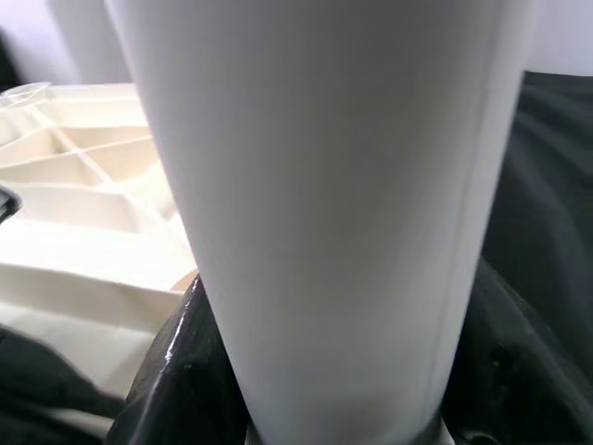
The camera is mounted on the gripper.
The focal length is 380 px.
1. At what distance from the camera does the spot at [460, 100] appear?
Maybe 46 mm.
2. From where this photo was taken, how far away is the spot at [305, 373]?
54 mm or so.
3. What's the camera's distance to the spot at [451, 45]?
Around 43 mm.
4. How much farther off is the spot at [503, 286] than the spot at [444, 26]?
21 mm behind.
5. Please tell me the depth of the spot at [269, 352] as seen from the camera.
I'd say 55 mm.
